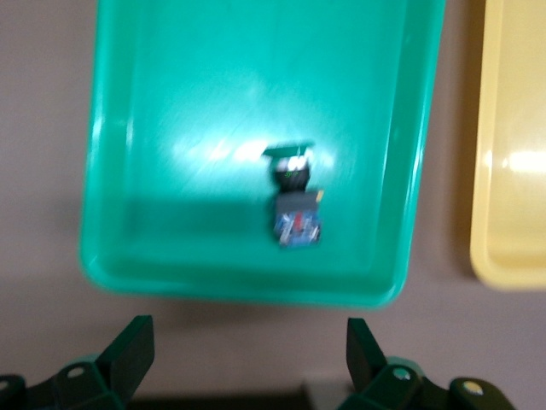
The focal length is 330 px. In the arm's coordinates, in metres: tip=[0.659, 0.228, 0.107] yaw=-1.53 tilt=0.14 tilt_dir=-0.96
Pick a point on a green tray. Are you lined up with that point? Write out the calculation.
Green tray: pixel (206, 83)
Spot straight below the gripper: (245, 277)
Error right in the image ≈ -0.029 m
Error up in the image ≈ 0.153 m
Image right, in the arm's axes = (cos(yaw), sin(yaw)) = (cos(-1.53), sin(-1.53)) = (0.041, -0.999)
Image up, in the arm's axes = (-sin(yaw), cos(yaw)) = (0.999, 0.041)
Move = error right · image right + error up · image up = -0.029 · (0.041, -0.999) + 0.153 · (0.999, 0.041) = (0.152, 0.035) m
New position = tip + move = (0.659, 0.228) + (0.152, 0.035) = (0.811, 0.263) m
Length of the move = √(0.152² + 0.035²) = 0.156 m
Lined up (within 0.02 m)? 0.156 ≥ 0.02, so no
